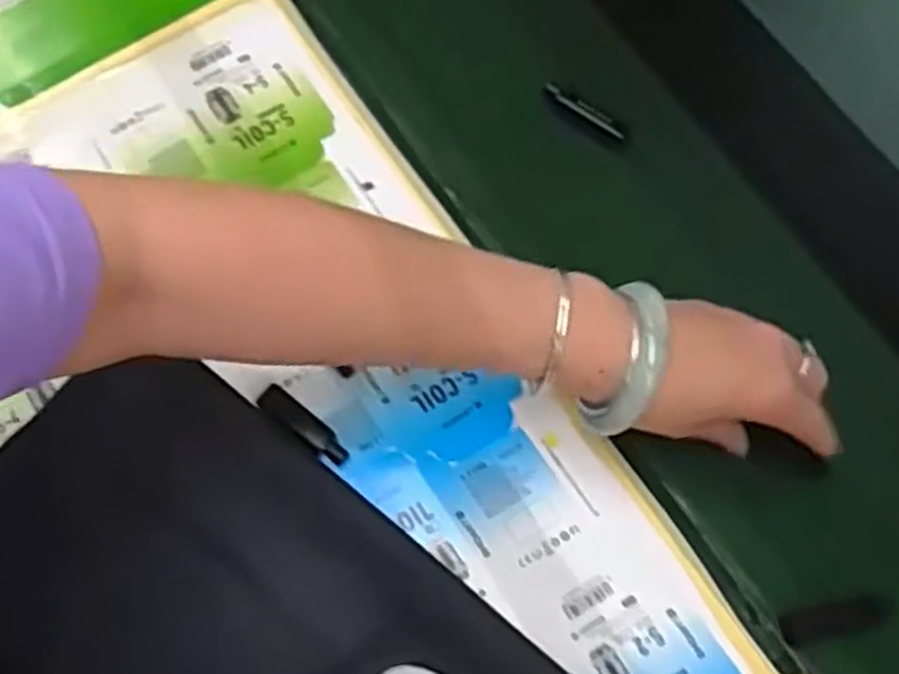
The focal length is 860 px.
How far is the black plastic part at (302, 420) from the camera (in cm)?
45.2
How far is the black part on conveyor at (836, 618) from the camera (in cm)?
43.5
